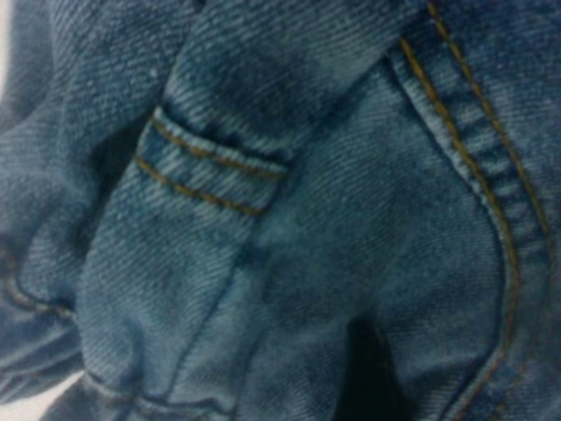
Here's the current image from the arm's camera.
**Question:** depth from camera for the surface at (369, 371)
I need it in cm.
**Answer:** 9.9cm.

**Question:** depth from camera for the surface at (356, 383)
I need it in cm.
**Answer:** 9.5cm.

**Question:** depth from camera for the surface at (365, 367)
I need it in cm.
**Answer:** 10.1cm.

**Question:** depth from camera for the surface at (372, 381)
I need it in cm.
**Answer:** 9.6cm.

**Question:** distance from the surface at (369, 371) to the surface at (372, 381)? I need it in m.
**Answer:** 0.003m.

